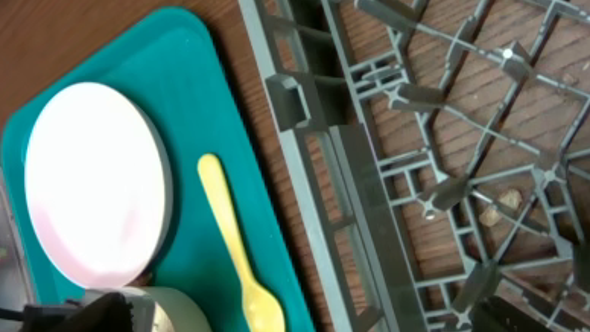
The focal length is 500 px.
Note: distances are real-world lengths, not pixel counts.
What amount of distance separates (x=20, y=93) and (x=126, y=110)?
0.180 m

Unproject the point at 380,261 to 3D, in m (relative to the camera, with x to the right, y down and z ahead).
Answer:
(0.048, 0.052, 0.277)

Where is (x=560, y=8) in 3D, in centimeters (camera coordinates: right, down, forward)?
(14.0, -8.3, 25.3)

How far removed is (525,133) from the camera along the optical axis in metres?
0.282

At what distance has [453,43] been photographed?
264 millimetres

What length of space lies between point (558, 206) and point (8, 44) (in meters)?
0.541

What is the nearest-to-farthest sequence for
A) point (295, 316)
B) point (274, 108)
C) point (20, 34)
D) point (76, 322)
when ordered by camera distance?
point (76, 322) < point (274, 108) < point (295, 316) < point (20, 34)

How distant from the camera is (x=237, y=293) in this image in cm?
39.2

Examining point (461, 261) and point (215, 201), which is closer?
point (461, 261)

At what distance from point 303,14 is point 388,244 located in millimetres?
152

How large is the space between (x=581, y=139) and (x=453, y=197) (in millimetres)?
85

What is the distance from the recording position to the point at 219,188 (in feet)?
1.259

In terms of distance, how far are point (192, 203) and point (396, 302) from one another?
19.7 centimetres

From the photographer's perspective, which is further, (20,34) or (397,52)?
(20,34)

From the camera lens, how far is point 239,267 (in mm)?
379

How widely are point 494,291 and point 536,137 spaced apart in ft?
0.303

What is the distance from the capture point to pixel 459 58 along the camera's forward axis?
0.951 ft

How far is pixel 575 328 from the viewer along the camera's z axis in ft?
0.869

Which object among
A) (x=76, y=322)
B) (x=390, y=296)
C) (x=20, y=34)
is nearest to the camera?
(x=76, y=322)

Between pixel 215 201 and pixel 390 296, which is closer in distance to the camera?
pixel 390 296

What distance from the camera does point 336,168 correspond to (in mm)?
276

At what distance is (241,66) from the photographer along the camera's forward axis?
14.89 inches

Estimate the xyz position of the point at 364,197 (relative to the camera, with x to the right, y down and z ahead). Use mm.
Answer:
(40, 18, 285)
